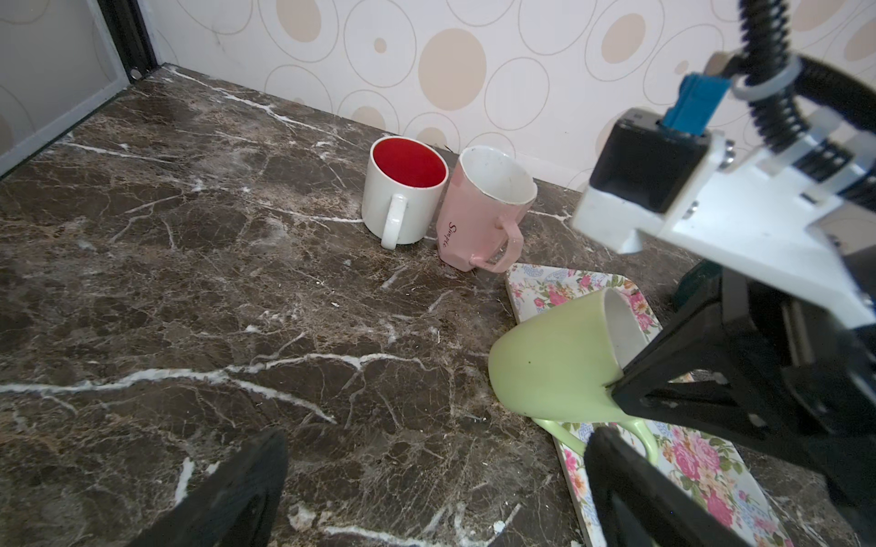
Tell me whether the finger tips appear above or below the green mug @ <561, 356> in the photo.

below

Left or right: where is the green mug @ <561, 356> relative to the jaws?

right

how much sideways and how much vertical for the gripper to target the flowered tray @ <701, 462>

26.8 centimetres to the right; 21.1 centimetres down

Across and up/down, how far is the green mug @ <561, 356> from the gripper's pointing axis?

8.4 centimetres to the right; 5.0 centimetres down

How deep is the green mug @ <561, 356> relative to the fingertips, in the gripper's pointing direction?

9.5 centimetres

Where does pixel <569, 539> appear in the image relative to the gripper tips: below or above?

below

